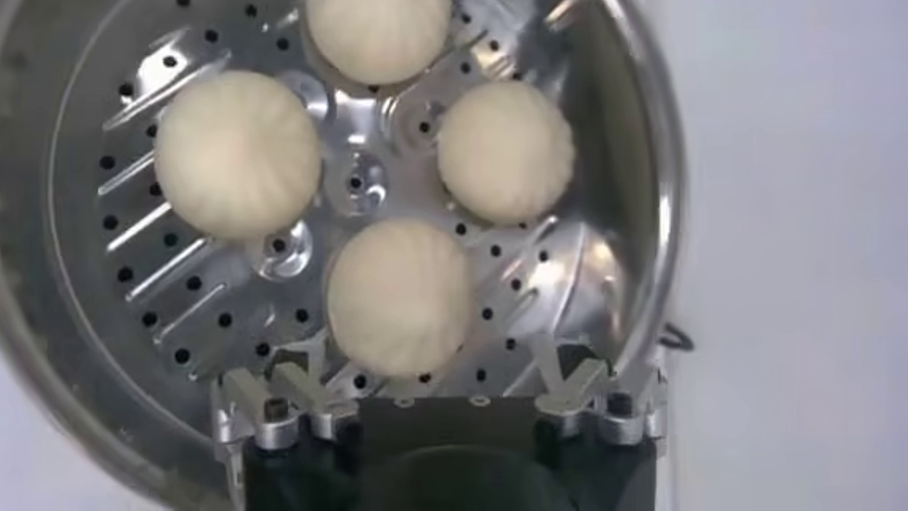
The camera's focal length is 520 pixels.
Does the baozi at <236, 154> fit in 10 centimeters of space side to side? yep
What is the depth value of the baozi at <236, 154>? Roughly 22.0 centimeters from the viewpoint.
